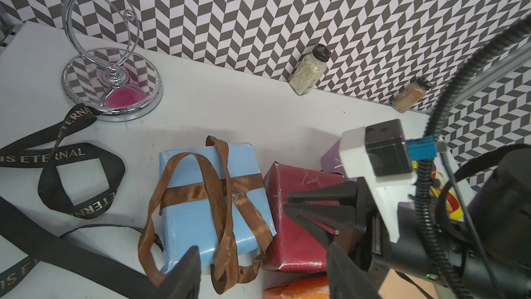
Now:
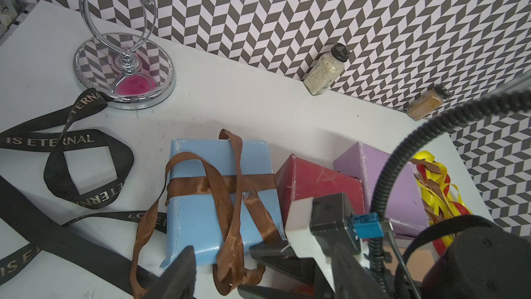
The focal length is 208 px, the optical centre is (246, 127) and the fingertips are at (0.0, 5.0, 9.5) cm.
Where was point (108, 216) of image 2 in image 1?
[103, 225]
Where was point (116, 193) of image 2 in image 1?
[108, 202]
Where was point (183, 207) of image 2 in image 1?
[176, 215]
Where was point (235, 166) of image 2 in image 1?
[223, 171]
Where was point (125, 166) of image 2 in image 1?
[116, 176]
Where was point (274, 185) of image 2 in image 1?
[262, 185]
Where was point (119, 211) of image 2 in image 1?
[112, 221]
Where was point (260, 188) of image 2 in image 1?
[248, 189]
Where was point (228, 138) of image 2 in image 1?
[214, 144]
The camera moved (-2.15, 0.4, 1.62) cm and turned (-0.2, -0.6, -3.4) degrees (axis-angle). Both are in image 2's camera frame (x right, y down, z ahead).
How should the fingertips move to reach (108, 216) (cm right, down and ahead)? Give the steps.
In image 1: (103, 225)
Lens distortion: small
With the camera's turn undone = (103, 225) rotated by (0.2, 0.6, 3.4) degrees = (101, 215)
Disparity in x = 101 − 108 = -7 px, too small to triangulate
Depth ≈ 26.2 cm
Right of the camera ≈ -17.5 cm
Down from the camera ≈ 10.5 cm
From the fingertips = (right, down, depth) − fingertips = (-17.5, 10.5, 26.2) − (0.0, 5.0, 9.5) = (-17.5, 5.5, 16.7) cm
Between the fingers? no
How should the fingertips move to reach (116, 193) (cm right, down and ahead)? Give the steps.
In image 1: (108, 202)
Lens distortion: small
With the camera's turn undone = (108, 202) rotated by (0.2, 0.6, 3.4) degrees = (107, 192)
Disparity in x = 107 − 116 = -9 px, too small to triangulate
Depth ≈ 27.5 cm
Right of the camera ≈ -17.4 cm
Down from the camera ≈ 8.2 cm
From the fingertips = (right, down, depth) − fingertips = (-17.4, 8.2, 27.5) − (0.0, 5.0, 9.5) = (-17.4, 3.2, 18.0) cm
Between the fingers? no
